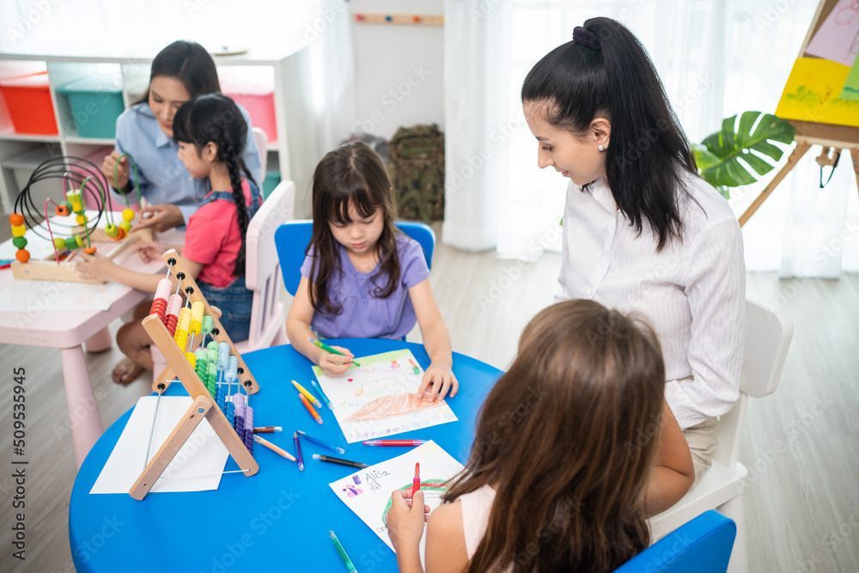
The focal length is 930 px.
**Does the green storage bin near <94, 105> fit in 0.11 meters of space side to side? Write 1 for yes and 0 for no.**
0

**What distance is there between the pink storage bin near <252, 94> and the camouflage backpack near <417, 172>?**
They're about 0.72 meters apart.

**Which one is farther, camera-wise: the camouflage backpack or the woman in white shirt near <642, 217>?**
My answer is the camouflage backpack.

**How long is the camouflage backpack at its longest point?**
0.38 meters.

